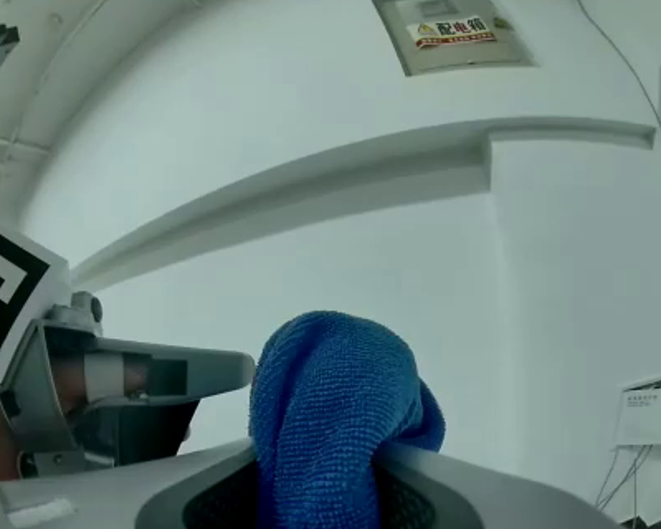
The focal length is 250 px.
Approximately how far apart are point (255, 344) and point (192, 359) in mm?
881

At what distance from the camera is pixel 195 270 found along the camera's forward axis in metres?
1.07

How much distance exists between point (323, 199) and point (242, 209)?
355mm

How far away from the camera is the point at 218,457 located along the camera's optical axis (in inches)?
2.60

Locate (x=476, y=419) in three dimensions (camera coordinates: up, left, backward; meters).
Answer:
(-0.485, -0.493, -0.650)

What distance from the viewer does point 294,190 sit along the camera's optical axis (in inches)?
37.61

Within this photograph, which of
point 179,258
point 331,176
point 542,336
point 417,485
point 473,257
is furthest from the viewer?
point 179,258

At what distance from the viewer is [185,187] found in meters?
0.92

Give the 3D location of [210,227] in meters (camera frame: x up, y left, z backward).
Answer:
(0.180, 0.531, -1.068)

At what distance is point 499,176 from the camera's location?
0.68m

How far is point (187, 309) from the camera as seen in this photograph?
3.483 feet

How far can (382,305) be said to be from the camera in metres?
0.80

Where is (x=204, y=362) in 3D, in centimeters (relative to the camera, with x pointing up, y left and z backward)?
(-5.3, 7.2, -12.3)

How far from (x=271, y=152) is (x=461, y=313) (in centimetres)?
79.6

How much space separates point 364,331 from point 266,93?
3.415 ft

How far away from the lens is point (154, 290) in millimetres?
1153

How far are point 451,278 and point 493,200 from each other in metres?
0.29

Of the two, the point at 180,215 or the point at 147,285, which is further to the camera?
the point at 147,285

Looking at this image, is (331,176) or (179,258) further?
(179,258)

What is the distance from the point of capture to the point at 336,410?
7.6 cm

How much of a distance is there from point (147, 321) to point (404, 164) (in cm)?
142.9

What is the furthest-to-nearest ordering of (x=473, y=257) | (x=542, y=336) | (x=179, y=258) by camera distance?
1. (x=179, y=258)
2. (x=473, y=257)
3. (x=542, y=336)
